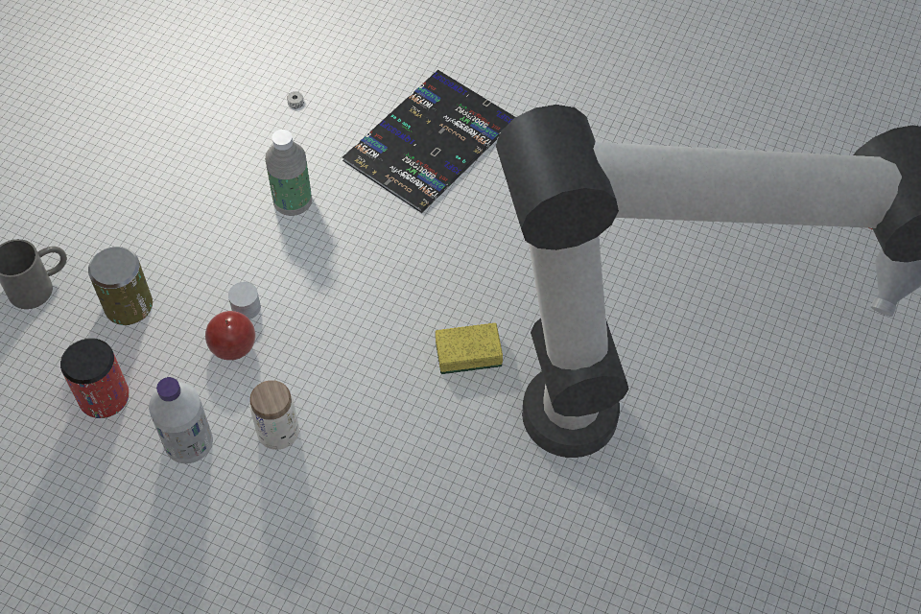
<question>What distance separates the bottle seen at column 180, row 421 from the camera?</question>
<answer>175 centimeters</answer>
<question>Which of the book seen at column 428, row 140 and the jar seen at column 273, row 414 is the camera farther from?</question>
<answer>the book</answer>
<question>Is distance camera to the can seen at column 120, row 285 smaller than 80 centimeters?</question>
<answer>no</answer>
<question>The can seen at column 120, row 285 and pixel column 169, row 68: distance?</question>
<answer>53 centimeters</answer>
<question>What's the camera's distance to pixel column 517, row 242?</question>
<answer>206 centimeters</answer>
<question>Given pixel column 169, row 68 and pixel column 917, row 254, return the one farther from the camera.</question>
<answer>pixel column 169, row 68</answer>
